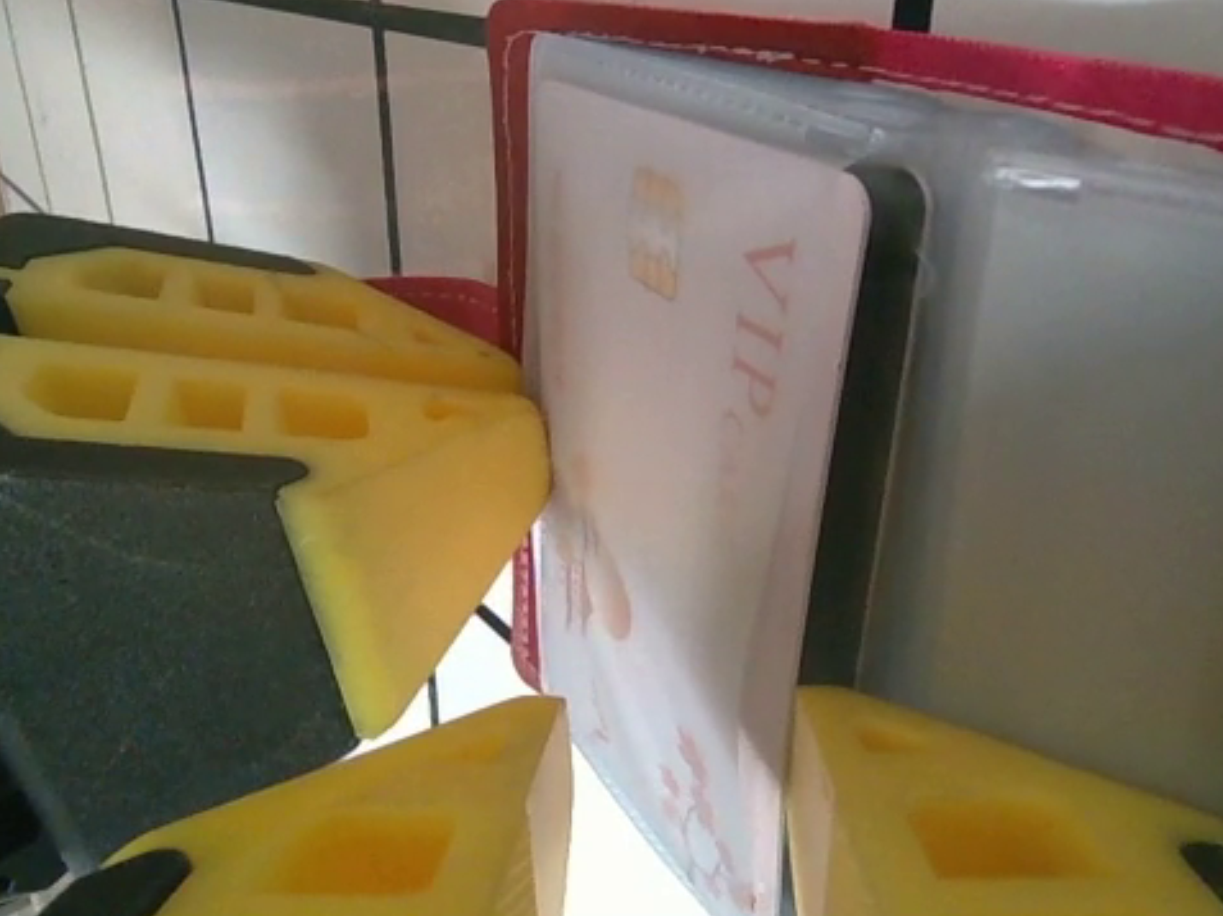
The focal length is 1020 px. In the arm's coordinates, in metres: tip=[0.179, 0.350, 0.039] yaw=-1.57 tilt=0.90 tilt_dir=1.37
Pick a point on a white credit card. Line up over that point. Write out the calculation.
White credit card: at (696, 255)
Going straight down, the gripper lands at: (749, 703)
Gap right in the picture ≈ -0.010 m
Gap up in the picture ≈ 0.042 m
Picture right, in the arm's axes = (cos(yaw), sin(yaw)) = (cos(-1.57), sin(-1.57)) = (0.001, -1.000)
Picture up, in the arm's axes = (-sin(yaw), cos(yaw)) = (1.000, 0.001)
Move = gap right × picture right + gap up × picture up = -0.010 × (0.001, -1.000) + 0.042 × (1.000, 0.001) = (0.042, 0.010) m
New position = tip + move = (0.179, 0.350) + (0.042, 0.010) = (0.221, 0.360) m
Length of the move = √(0.042² + 0.010²) = 0.043 m
Lined up before the move (within 0.02 m)? 0.043 ≥ 0.02, so no
